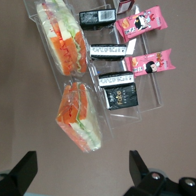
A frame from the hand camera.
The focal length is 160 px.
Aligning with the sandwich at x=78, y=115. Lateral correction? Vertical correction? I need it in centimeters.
That's 1.5 centimeters to the left and 1.8 centimeters up.

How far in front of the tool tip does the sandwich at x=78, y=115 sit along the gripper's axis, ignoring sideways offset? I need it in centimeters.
Roughly 7.9 centimeters ahead of the tips.

